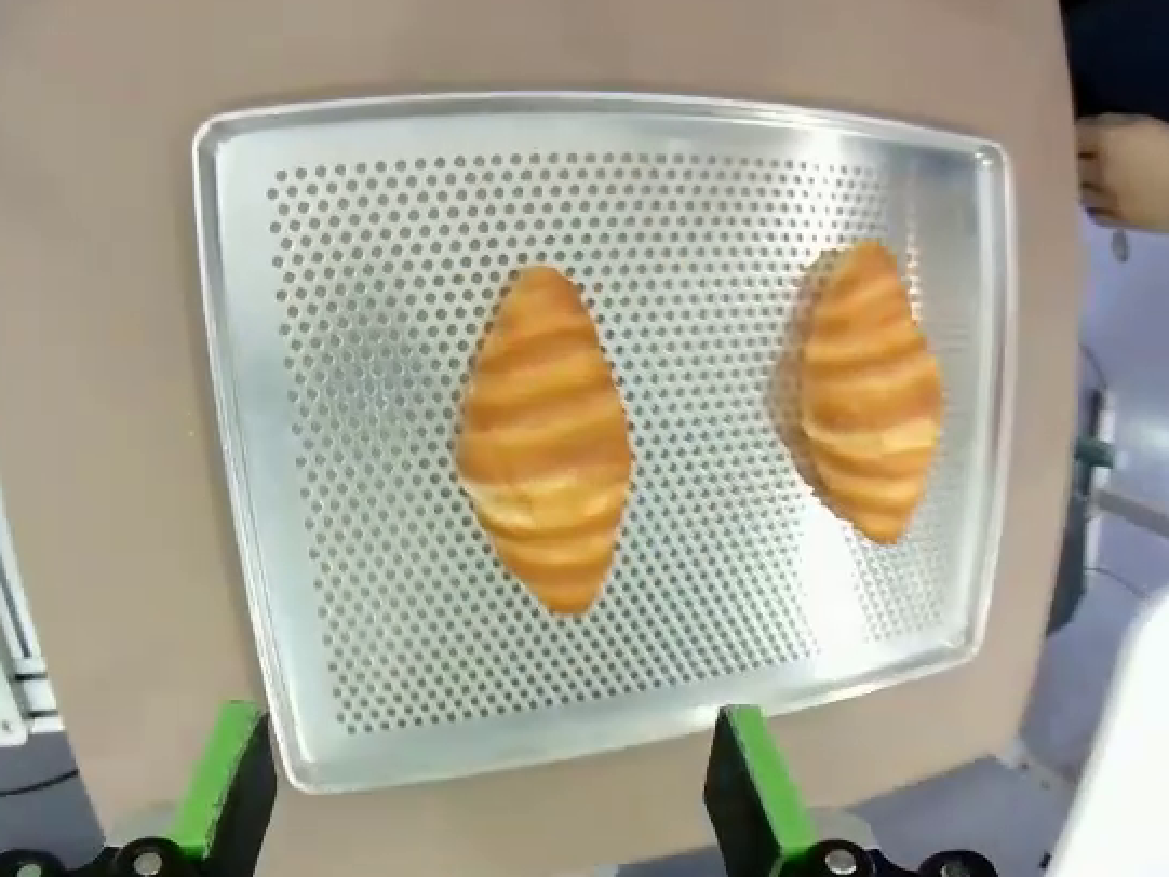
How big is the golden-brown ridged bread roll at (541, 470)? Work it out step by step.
Physical span ≈ 12.8 cm
Edges: (527, 587), (566, 280)
Span in pixels = √((566 − 527)² + (587 − 280)²) = 309 px
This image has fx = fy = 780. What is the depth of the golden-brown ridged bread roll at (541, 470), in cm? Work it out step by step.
Distance = focal length × physical span / span in pixels = 780 × 12.8 / 309 = 32.3 cm
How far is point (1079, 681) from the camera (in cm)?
170.2
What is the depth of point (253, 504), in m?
0.33
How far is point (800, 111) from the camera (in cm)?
31.1
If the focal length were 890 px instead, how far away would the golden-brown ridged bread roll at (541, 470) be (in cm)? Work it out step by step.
Distance = focal length × physical span / span in pixels = 890 × 12.8 / 309 = 36.9 cm
